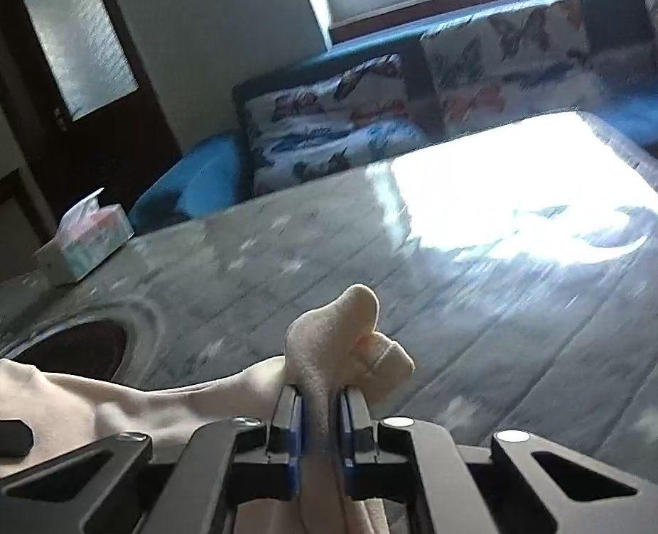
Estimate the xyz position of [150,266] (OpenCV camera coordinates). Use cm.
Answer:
(-21.7, -0.1, 61.9)

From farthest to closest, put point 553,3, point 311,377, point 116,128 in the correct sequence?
point 116,128 → point 553,3 → point 311,377

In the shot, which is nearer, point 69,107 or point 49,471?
point 49,471

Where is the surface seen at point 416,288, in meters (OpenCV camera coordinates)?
(0.063, 0.016, 0.379)

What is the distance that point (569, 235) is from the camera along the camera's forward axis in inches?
14.36

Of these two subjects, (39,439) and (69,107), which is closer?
(39,439)

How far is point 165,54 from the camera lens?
207.4 centimetres

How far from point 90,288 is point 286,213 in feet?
0.891

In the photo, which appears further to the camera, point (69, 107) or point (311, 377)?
point (69, 107)

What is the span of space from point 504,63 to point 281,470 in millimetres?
1874

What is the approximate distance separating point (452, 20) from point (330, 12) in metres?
0.870

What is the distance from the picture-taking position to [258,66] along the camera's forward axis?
206.0cm

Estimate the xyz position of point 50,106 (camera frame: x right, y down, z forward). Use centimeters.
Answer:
(-150.0, -87.3, 247.2)

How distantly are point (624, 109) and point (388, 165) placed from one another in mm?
1251

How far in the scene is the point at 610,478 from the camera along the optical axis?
71 mm

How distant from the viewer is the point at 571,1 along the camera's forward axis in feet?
5.273

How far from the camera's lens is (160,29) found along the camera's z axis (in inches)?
79.49

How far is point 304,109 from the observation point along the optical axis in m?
1.880

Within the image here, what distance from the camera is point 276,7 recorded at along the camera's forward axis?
6.373 feet

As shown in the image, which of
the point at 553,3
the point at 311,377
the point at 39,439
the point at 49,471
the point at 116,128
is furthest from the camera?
the point at 116,128

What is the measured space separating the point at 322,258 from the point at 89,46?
255.9 cm

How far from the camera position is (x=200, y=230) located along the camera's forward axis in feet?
2.187

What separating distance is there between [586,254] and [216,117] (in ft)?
6.748
